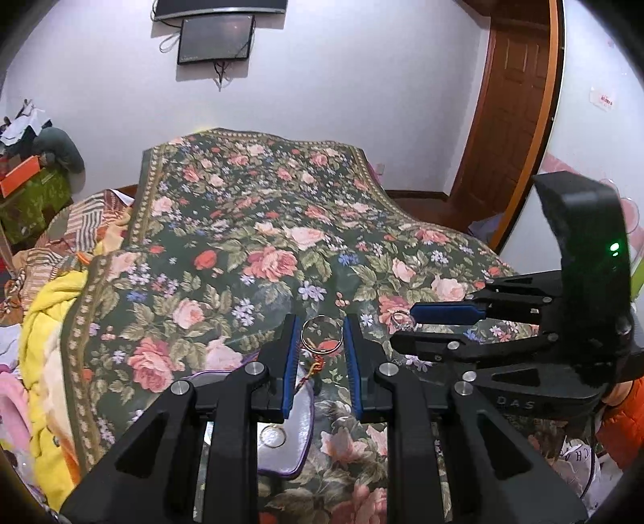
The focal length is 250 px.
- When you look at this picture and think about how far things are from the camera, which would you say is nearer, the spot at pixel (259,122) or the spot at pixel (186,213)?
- the spot at pixel (186,213)
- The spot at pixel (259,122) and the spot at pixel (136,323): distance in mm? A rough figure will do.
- 1417 millimetres
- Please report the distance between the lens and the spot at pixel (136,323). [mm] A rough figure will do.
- 196 millimetres
